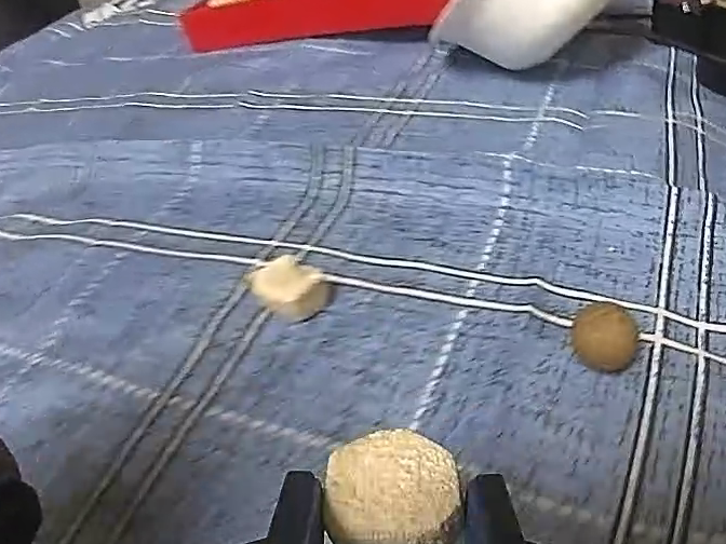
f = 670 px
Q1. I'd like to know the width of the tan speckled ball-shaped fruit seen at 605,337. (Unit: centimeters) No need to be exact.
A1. approx. 2 centimeters

